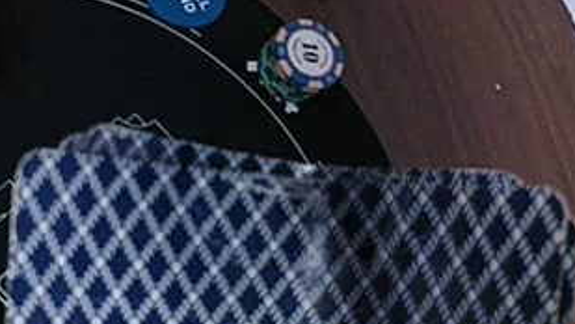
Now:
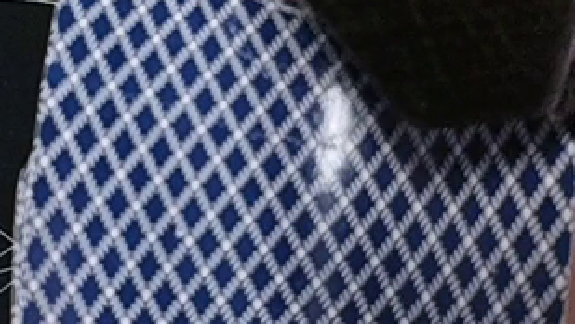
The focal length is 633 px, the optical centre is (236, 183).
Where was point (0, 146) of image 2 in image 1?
out of view
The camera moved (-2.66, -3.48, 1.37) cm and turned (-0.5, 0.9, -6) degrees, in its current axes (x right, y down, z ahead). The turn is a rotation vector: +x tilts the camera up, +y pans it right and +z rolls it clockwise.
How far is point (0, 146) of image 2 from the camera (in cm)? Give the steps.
Match in image 1: out of view, so can't triangulate
Depth ≈ 28.0 cm
